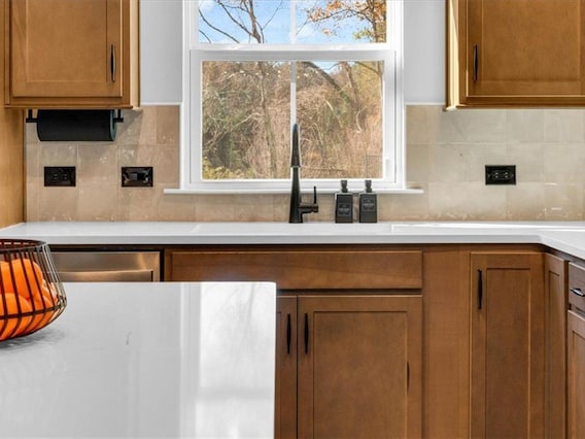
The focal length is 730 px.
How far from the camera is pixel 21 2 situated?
9.48ft

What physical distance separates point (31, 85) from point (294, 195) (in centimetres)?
115

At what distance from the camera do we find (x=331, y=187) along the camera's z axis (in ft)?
10.7

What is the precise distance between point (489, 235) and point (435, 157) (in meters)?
0.74

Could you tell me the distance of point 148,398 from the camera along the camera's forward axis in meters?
0.81

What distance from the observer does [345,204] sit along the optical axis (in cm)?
314

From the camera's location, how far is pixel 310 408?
258 cm

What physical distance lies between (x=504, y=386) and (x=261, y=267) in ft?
3.19

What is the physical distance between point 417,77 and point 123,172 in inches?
53.8

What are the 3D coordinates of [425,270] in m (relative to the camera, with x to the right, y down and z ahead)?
(0.48, 0.18, 2.59)

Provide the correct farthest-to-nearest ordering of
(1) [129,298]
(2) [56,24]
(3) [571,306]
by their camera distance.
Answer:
(2) [56,24], (3) [571,306], (1) [129,298]

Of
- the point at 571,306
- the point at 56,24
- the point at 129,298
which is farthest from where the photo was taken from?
the point at 56,24

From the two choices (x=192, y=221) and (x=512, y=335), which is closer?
(x=512, y=335)

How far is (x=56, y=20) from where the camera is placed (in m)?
2.90

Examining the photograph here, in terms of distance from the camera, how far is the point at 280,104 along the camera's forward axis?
328 cm

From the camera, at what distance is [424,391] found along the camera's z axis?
2624 mm

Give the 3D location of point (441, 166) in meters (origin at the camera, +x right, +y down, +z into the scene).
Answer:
(0.66, -0.24, 3.22)

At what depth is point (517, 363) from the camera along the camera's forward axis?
8.48 feet

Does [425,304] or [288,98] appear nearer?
[425,304]

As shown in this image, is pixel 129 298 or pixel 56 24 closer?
pixel 129 298

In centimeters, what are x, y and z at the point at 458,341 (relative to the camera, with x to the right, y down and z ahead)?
(60, 44, 261)

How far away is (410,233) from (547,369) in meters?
0.69

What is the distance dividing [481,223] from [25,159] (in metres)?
2.01
